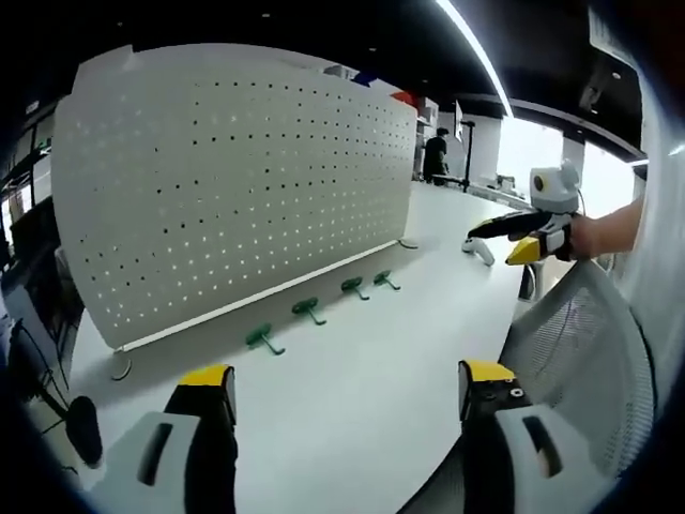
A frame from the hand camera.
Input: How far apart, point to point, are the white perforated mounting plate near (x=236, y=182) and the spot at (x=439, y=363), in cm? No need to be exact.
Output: about 36 cm
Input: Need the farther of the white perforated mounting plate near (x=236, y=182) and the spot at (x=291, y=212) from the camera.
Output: the spot at (x=291, y=212)
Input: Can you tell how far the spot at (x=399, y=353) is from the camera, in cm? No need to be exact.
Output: about 28 cm
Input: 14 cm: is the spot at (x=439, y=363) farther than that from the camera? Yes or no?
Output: yes
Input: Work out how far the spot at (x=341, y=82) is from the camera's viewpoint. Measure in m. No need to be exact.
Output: about 0.30 m
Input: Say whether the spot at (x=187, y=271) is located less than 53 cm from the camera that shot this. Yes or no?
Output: yes
